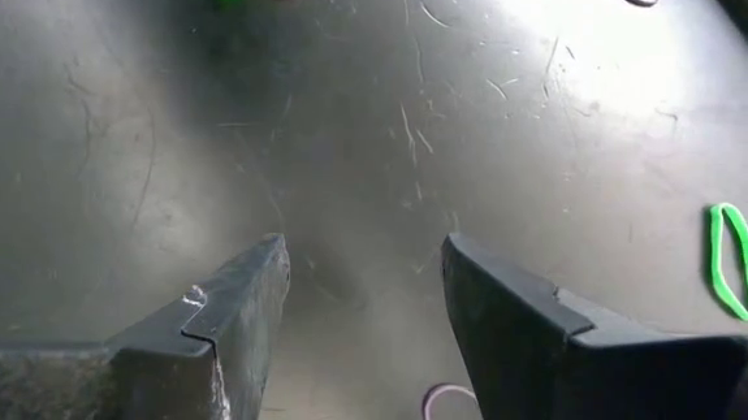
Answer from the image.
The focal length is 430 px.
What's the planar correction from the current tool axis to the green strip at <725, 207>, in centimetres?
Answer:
It's 26.0 centimetres right and 6.0 centimetres down.
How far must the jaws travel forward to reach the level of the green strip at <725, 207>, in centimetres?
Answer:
17.0 centimetres forward.
